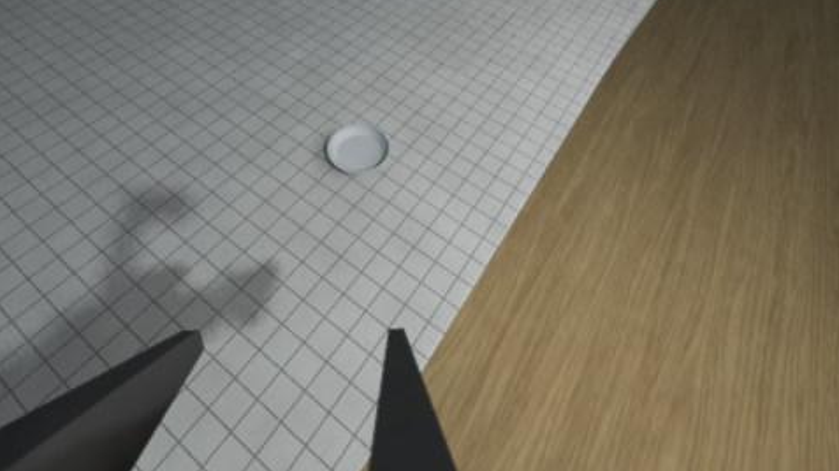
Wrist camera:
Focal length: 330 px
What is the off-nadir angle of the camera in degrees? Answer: 25
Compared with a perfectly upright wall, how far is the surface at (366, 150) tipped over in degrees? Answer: 90
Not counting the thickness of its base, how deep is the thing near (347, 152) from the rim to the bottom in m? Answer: 0.009
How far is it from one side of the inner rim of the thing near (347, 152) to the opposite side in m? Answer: 0.071
